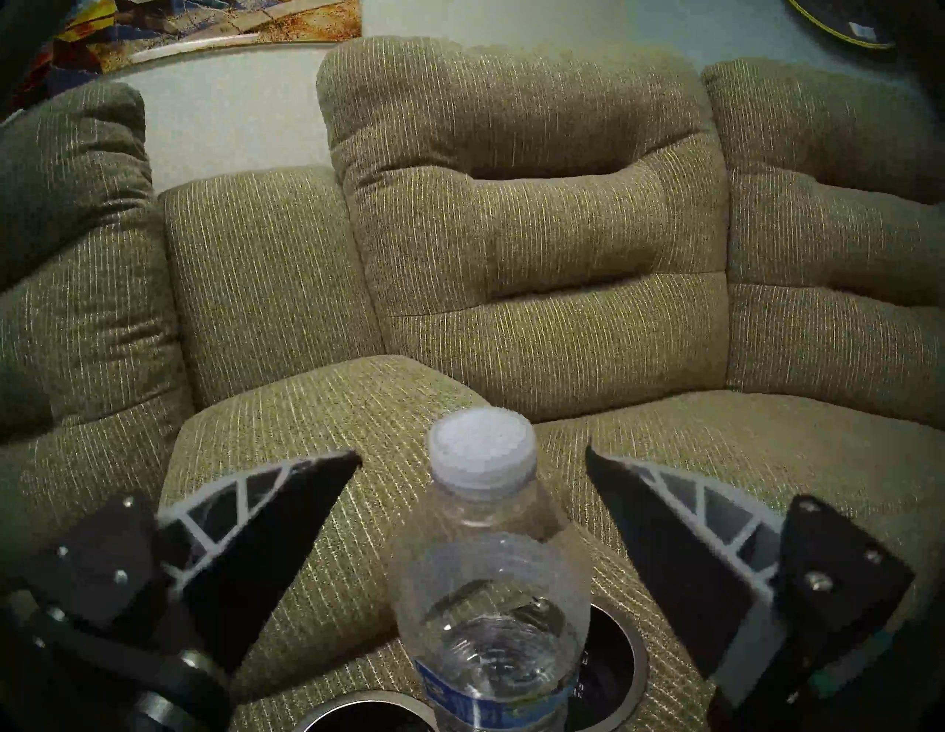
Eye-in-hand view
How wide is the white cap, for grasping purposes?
1in
